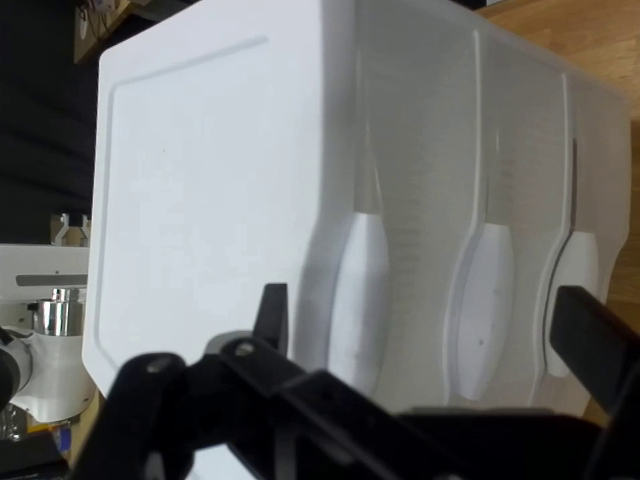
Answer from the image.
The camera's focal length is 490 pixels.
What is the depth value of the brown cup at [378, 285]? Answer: I'd need a view that shows the brown cup, and this one doesn't.
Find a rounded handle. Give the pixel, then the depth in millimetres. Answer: [360, 301], 180 millimeters
